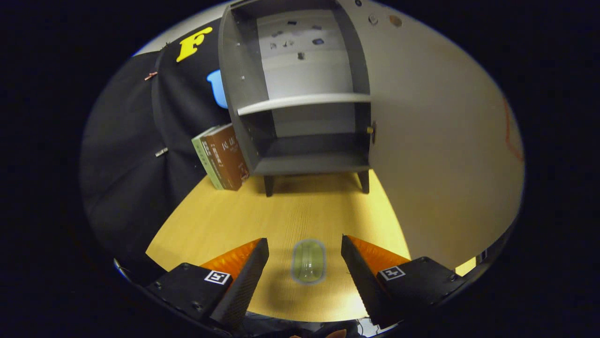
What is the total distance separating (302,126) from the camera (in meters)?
0.365

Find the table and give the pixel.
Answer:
(290, 211)

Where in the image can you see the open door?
[436,141]

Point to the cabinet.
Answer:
(304,94)

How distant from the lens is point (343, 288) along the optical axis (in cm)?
13.2
